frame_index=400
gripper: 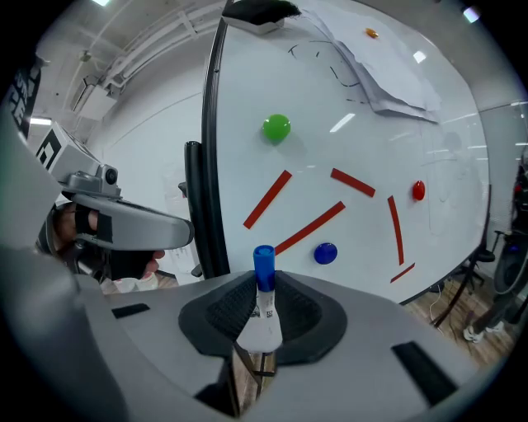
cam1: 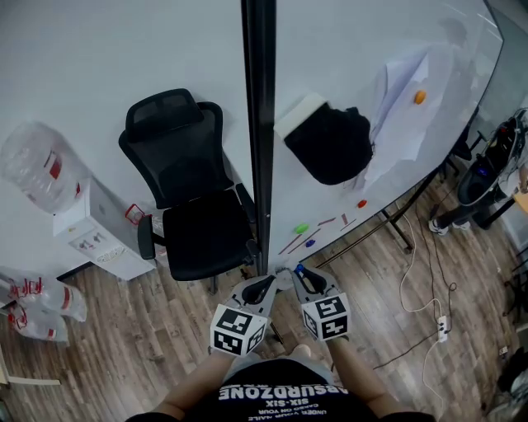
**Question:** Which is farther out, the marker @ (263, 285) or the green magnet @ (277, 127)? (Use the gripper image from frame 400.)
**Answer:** the green magnet

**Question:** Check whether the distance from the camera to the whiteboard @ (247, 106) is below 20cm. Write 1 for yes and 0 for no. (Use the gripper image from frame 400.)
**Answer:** 1

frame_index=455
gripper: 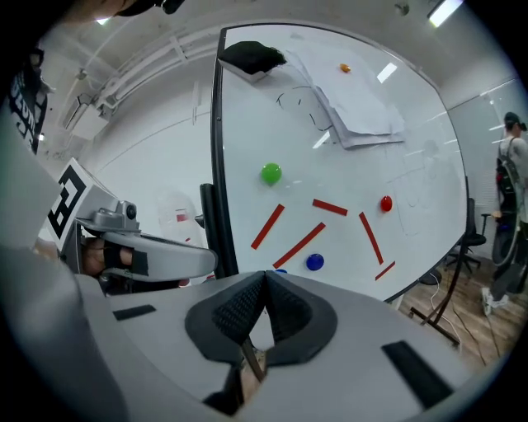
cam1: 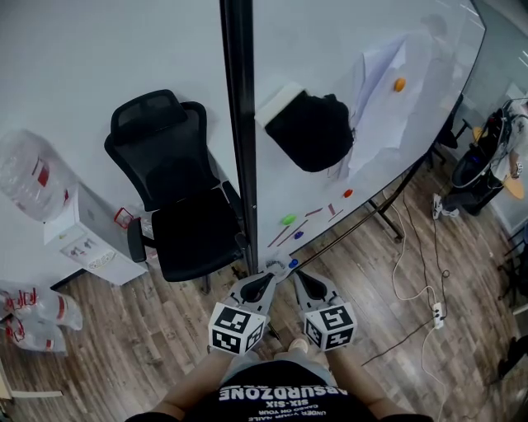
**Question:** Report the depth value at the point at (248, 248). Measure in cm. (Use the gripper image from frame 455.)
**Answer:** 19.0cm

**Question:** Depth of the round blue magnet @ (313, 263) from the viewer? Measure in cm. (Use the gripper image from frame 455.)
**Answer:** 18.3cm

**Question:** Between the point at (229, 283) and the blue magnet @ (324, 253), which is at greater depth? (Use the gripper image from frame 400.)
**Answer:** the blue magnet @ (324, 253)

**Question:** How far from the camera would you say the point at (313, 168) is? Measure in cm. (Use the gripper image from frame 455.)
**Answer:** 18.3cm

